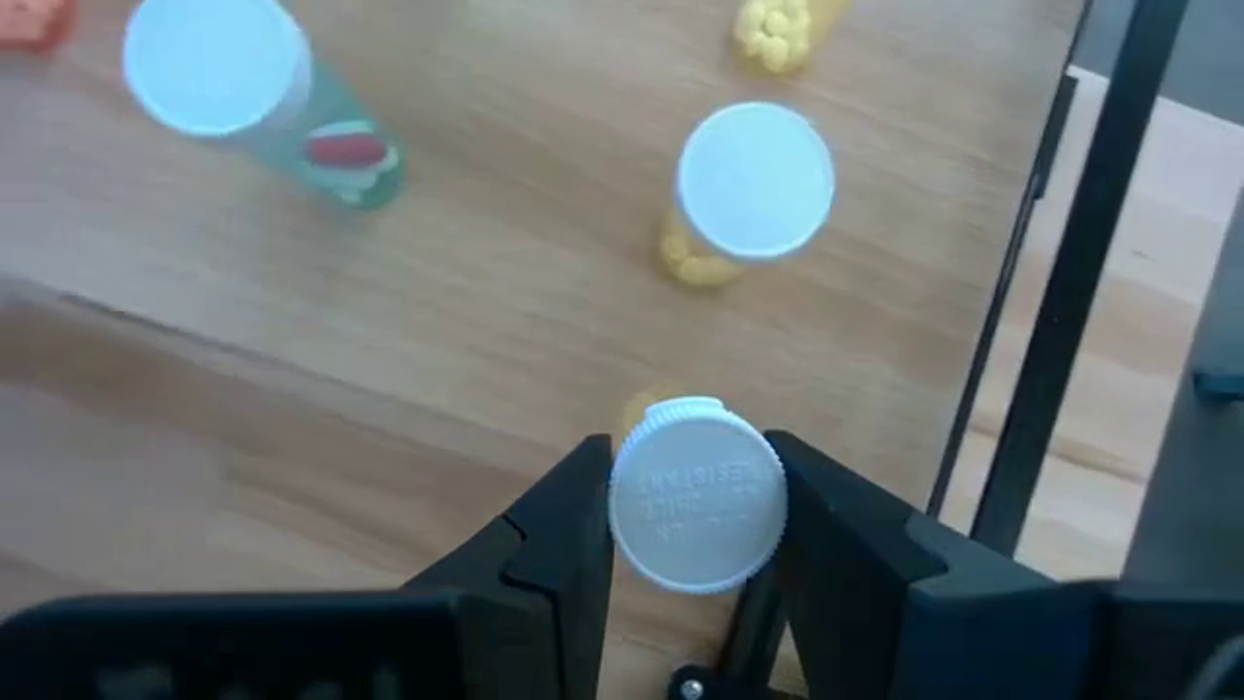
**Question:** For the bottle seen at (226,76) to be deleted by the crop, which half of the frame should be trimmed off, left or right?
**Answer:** Left.

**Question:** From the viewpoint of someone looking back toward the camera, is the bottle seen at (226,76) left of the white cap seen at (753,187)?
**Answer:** No.

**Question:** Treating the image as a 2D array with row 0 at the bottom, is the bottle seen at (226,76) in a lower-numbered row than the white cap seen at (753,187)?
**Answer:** No.

